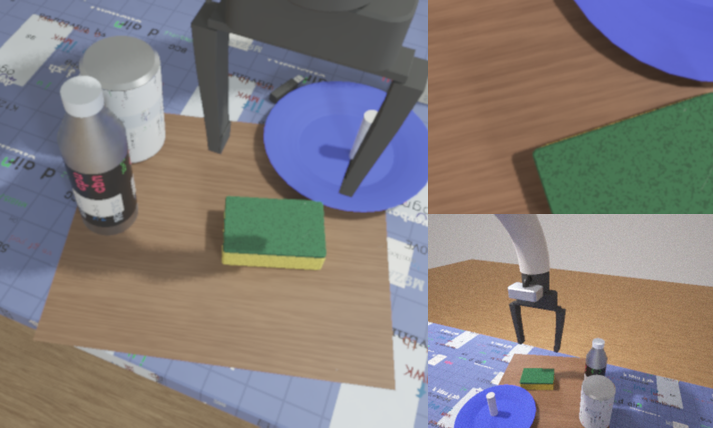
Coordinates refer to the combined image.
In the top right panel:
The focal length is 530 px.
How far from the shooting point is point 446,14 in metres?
0.287

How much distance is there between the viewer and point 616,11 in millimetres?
262

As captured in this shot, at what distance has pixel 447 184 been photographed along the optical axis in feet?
0.945

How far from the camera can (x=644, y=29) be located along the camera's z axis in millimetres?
261

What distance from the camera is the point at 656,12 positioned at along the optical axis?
26.3cm

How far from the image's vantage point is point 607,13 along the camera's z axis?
0.261m

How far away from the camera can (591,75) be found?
0.911ft

